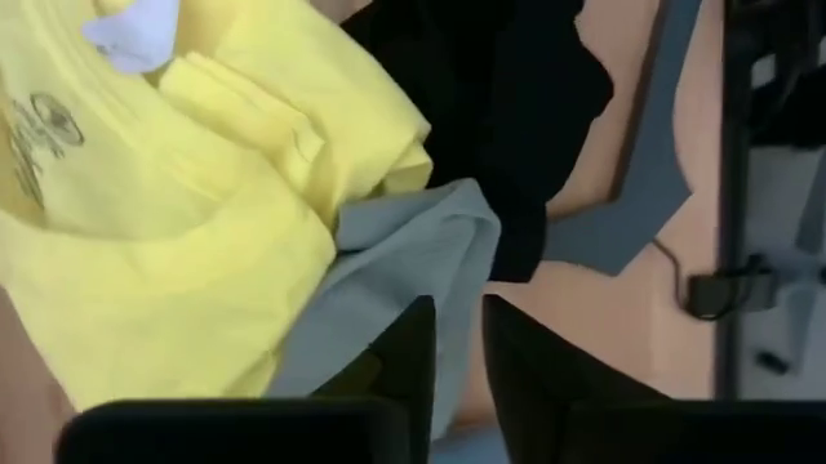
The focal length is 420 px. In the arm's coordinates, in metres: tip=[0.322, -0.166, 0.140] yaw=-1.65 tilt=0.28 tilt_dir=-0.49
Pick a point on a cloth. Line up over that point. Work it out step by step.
Cloth: pixel (414, 237)
Spot straight below the gripper: (416, 259)
Offset right in the picture ~ -0.001 m
Offset up in the picture ~ 0.010 m
Picture right, in the arm's axes = (cos(yaw), sin(yaw)) = (cos(-1.65), sin(-1.65)) = (-0.079, -0.997)
Picture up, in the arm's axes = (-sin(yaw), cos(yaw)) = (0.997, -0.079)
Move = offset right * picture right + offset up * picture up = -0.001 * (-0.079, -0.997) + 0.010 * (0.997, -0.079) = (0.010, 0.000) m
Goal = tip + move = (0.322, -0.166) + (0.010, 0.000) = (0.332, -0.166) m
Length of the move = sqrt(0.010**2 + 0.000**2) = 0.010 m
Already lined up (within 0.02 m)? 0.010 < 0.02, so yes
